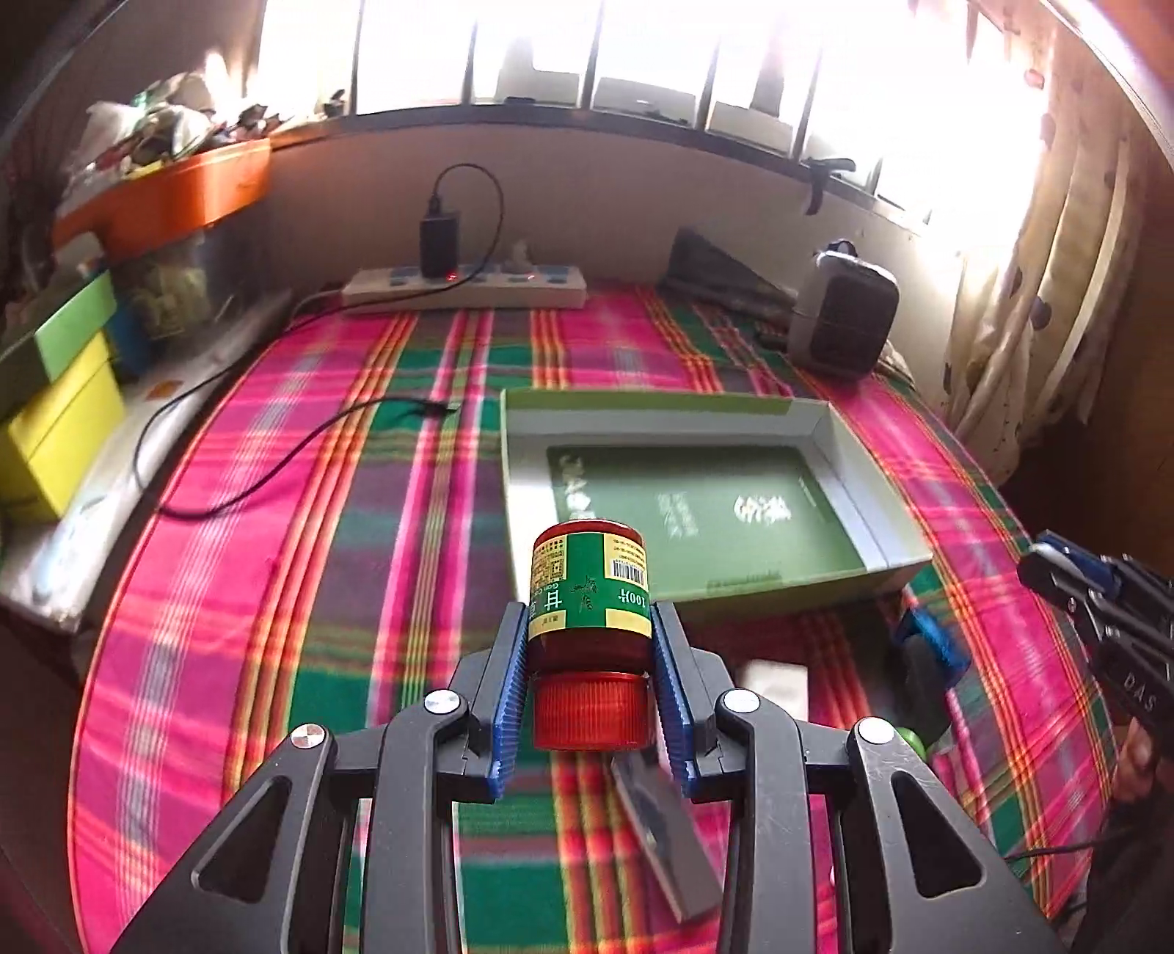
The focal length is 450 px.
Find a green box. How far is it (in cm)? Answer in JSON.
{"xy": [813, 525], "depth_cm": 26.2}
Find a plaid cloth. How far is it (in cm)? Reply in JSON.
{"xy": [336, 597], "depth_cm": 18.9}
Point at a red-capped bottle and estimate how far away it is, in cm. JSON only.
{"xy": [588, 650], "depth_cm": 9.4}
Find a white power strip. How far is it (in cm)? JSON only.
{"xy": [548, 286], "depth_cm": 41.9}
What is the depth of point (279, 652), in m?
0.163
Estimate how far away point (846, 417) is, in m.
0.371
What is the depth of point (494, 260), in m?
0.473
